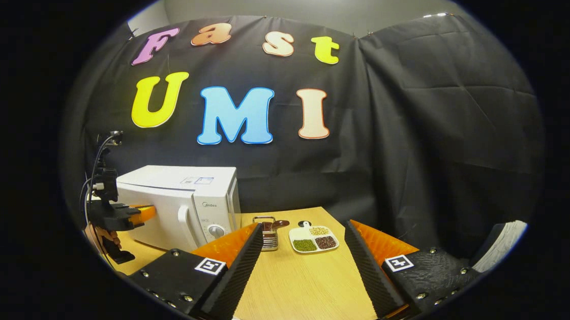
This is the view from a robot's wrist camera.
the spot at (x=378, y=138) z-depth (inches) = 31.4
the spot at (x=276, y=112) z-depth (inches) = 29.5
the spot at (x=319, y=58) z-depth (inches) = 31.1
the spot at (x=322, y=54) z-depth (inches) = 31.2
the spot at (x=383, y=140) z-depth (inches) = 30.2
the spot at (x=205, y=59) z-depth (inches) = 24.4
